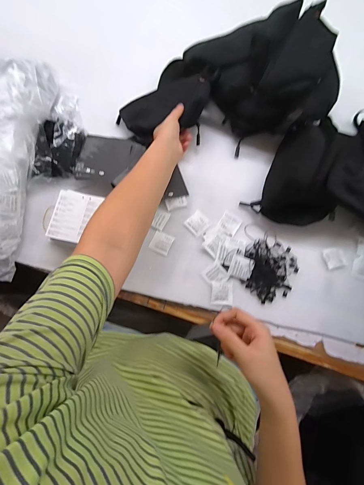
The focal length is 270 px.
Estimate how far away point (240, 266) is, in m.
0.500
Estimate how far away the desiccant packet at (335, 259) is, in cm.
50.9
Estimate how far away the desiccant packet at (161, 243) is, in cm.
52.2
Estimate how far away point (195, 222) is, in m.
0.530
